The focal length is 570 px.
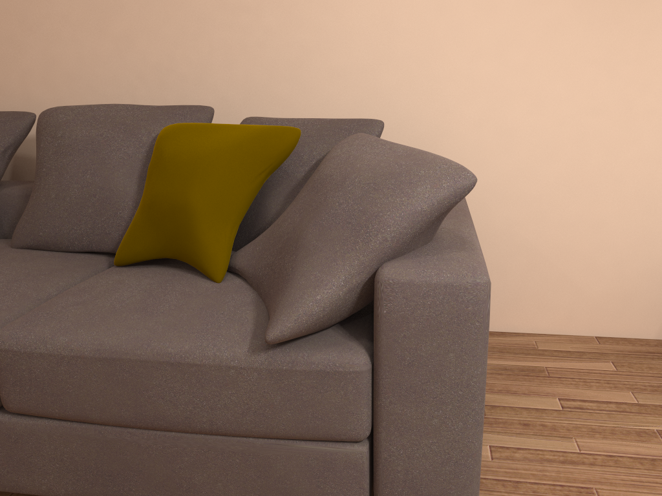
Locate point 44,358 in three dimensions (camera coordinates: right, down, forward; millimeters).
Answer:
(-741, 285, 1484)

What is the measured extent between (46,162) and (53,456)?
118 cm

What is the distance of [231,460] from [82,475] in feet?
1.46

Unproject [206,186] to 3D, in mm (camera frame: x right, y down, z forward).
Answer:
(-391, -194, 1803)

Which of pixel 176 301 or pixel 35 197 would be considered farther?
pixel 35 197

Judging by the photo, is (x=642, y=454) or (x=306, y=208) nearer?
(x=306, y=208)

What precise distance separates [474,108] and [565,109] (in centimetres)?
38

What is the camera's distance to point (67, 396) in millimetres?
1502

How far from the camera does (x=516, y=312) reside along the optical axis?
9.00 ft

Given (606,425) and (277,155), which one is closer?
(277,155)

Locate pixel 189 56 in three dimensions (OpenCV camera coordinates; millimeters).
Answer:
(-659, -894, 2674)

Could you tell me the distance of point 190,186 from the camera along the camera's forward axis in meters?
1.81

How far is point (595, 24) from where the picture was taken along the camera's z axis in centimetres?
236

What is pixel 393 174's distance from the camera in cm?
141

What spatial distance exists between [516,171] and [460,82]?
1.54 ft

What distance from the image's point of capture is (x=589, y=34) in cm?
238

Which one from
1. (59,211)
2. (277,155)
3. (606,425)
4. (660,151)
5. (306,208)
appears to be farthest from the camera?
(660,151)

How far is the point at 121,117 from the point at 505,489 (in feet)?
6.25

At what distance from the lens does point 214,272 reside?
1767 millimetres

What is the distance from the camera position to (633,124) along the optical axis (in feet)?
8.01

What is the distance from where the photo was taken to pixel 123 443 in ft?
5.00

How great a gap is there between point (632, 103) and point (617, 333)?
3.45 feet

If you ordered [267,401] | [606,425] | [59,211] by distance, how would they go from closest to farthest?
[267,401]
[606,425]
[59,211]
